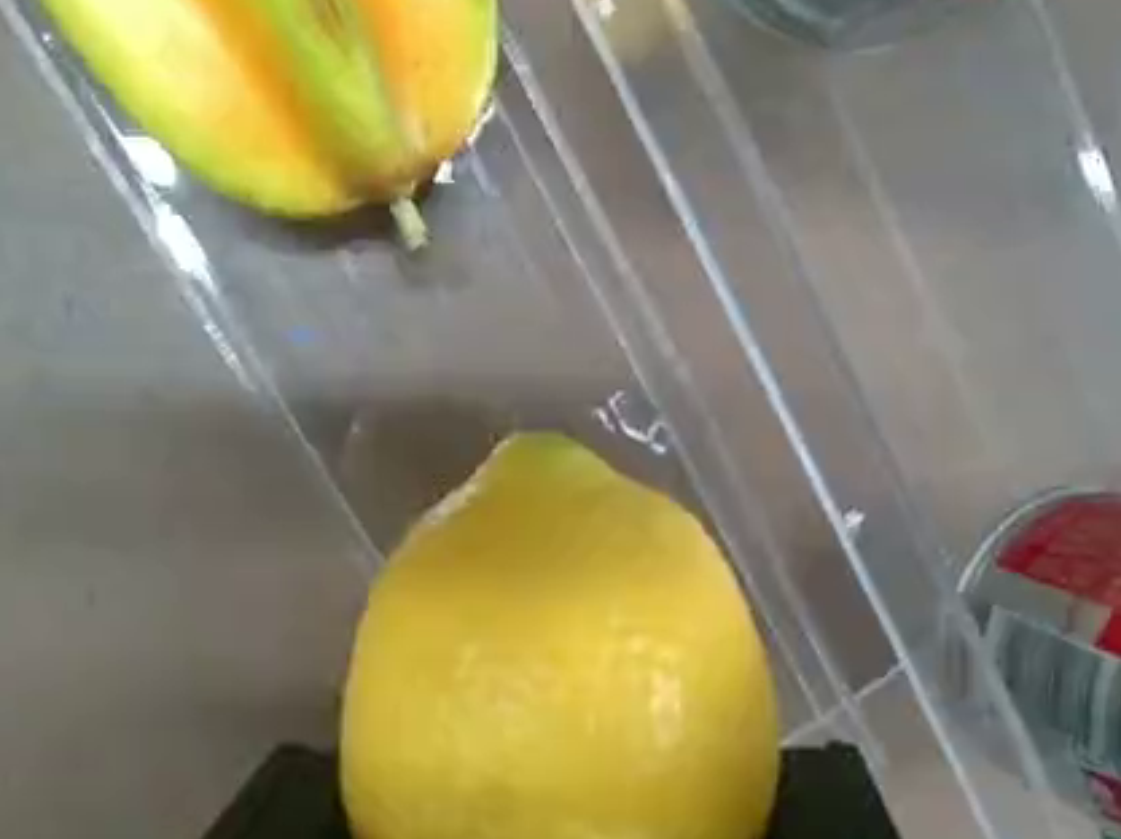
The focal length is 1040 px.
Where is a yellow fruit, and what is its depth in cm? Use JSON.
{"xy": [557, 722], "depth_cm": 10.9}
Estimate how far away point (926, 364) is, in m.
0.26
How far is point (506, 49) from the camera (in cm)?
22.2
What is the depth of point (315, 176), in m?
0.17
